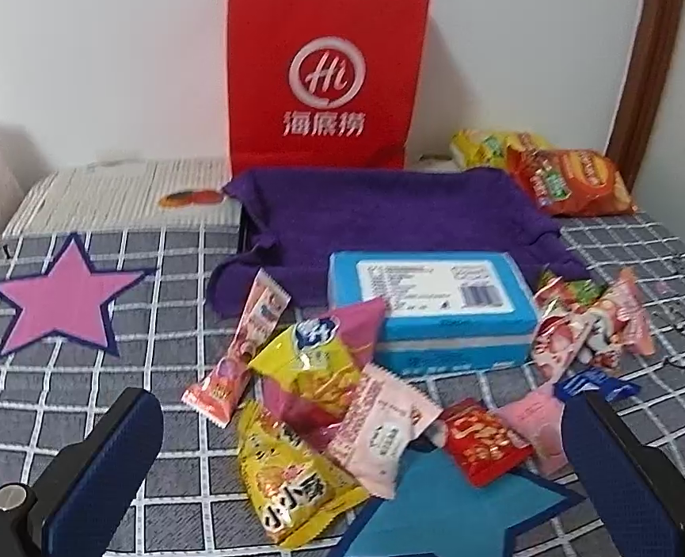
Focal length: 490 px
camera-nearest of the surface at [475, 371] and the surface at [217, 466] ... surface at [217, 466]
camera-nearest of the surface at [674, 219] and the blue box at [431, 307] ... blue box at [431, 307]
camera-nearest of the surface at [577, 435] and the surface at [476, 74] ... surface at [577, 435]
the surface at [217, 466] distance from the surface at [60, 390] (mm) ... 143
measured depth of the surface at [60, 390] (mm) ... 322
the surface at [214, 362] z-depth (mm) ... 366
